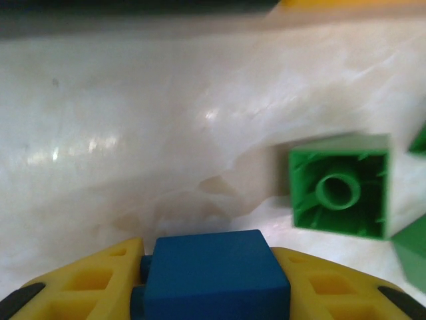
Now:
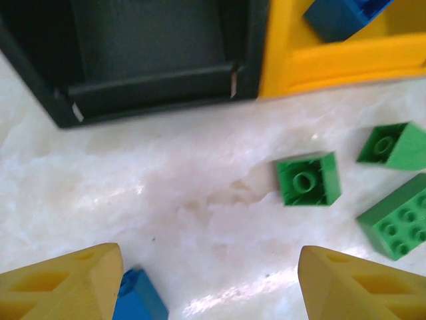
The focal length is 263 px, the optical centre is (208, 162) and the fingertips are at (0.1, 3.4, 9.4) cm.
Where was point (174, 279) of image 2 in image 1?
out of view
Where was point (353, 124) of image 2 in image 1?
[417, 86]
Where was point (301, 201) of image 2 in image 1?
[328, 223]
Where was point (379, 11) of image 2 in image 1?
out of view
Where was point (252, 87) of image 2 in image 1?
out of view
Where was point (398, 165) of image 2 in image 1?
out of view
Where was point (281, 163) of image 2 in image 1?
[297, 151]
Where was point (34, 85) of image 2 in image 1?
out of view
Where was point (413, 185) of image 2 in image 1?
out of view
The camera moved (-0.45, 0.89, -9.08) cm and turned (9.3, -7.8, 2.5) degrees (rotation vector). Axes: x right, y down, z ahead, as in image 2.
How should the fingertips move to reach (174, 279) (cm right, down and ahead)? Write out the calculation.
Same point in image 1: out of view, so can't triangulate
Depth by eye ≈ 19.0 cm
Right of the camera = (x - centre x) · depth / focal length = (174 - 208) · 19.0 / 263 = -2.5 cm
Down from the camera = (y - centre y) · depth / focal length = (279 - 162) · 19.0 / 263 = 8.5 cm
From the fingertips = (right, down, depth) - fingertips = (-2.5, 8.5, 19.0) - (0.1, 3.4, 9.4) = (-2.6, 5.1, 9.6) cm
Would closing now pinch that exact spot? no
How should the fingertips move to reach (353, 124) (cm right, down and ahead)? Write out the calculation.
Same point in image 1: (417, 86)
Lens distortion: small
With the camera's turn undone = (417, 86) rotated by (-9.3, 7.8, -2.5) degrees = (470, 113)
Disparity in x = 470 - 353 = 117 px
Pixels from centre = 470 - 208 = 262 px
Depth = (focal length · move right - pixels from centre · move ahead) / disparity = (263 · (-0.45) - 262 · (-9.08)) / 117 = (-118.35 - (-2378.96)) / 117 = 2260.61 / 117 = 19.3 cm
Right of the camera ≈ 10.8 cm
Down from the camera ≈ -2.8 cm
From the fingertips = (right, down, depth) - fingertips = (10.8, -2.8, 19.3) - (0.1, 3.4, 9.4) = (10.7, -6.2, 9.9) cm
Would closing now pinch that exact spot? no
